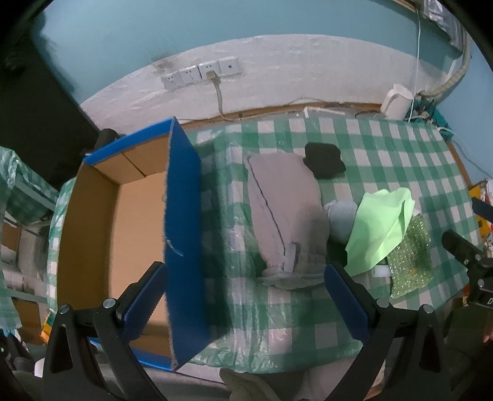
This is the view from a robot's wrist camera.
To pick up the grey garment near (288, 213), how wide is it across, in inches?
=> Around 4.0 in
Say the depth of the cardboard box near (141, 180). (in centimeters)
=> Around 33.3 cm
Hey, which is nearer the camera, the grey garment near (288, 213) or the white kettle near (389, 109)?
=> The grey garment
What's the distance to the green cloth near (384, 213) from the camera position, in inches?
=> Around 8.0 in
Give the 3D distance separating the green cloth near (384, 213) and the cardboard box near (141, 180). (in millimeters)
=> Around 416 mm
